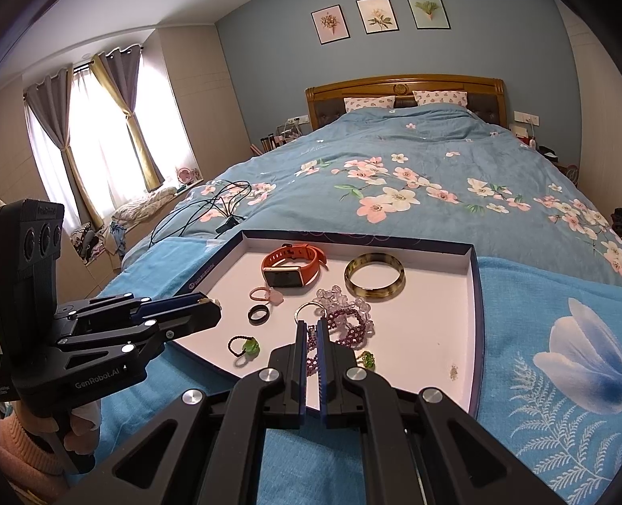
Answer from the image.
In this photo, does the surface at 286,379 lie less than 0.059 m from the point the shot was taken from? Nope
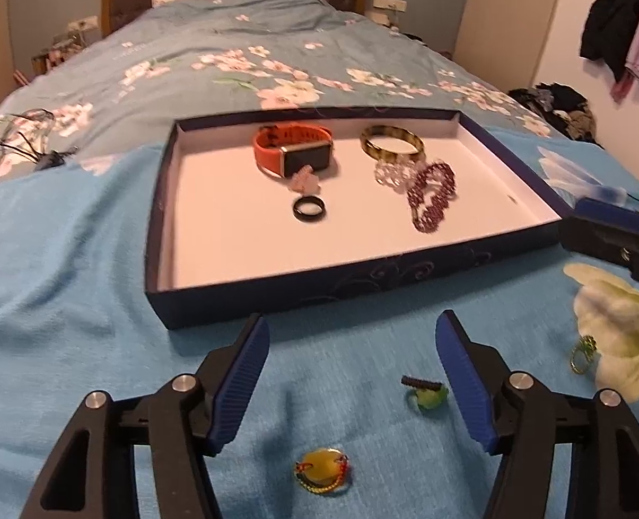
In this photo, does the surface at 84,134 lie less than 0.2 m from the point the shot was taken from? Nope
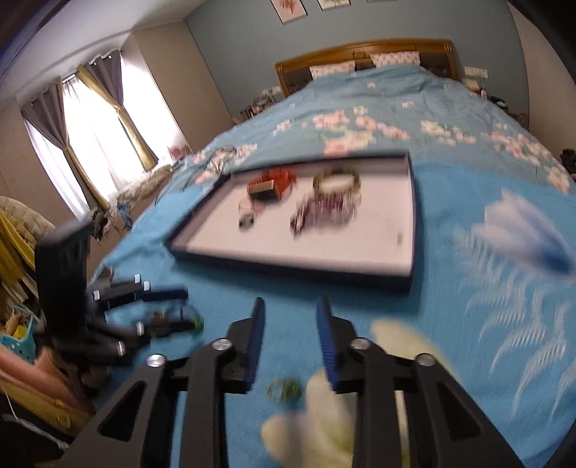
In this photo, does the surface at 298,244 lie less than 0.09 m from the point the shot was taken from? Nope
